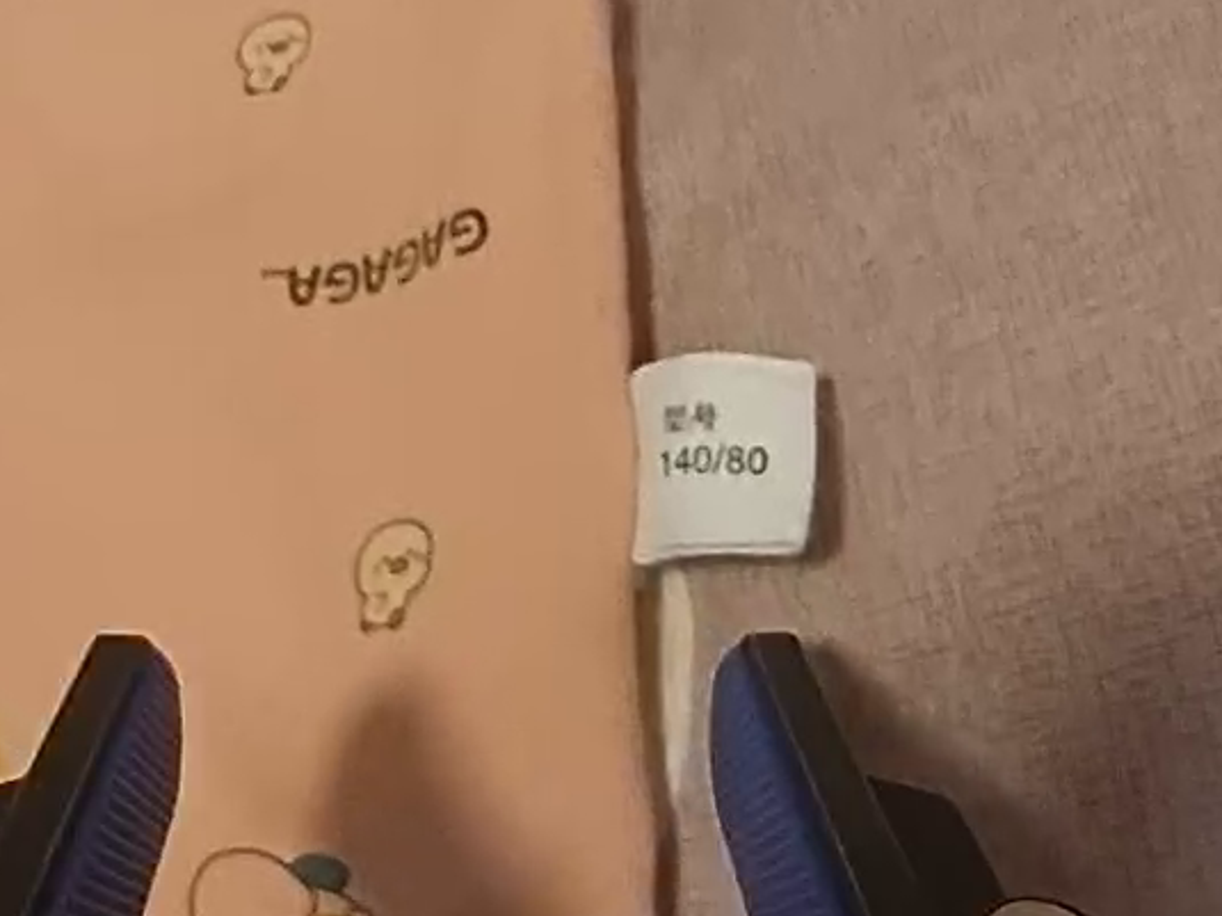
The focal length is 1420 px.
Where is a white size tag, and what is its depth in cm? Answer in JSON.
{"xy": [727, 460], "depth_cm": 13.6}
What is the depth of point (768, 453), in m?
0.134
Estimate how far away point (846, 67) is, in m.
0.151
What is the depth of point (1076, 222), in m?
0.131
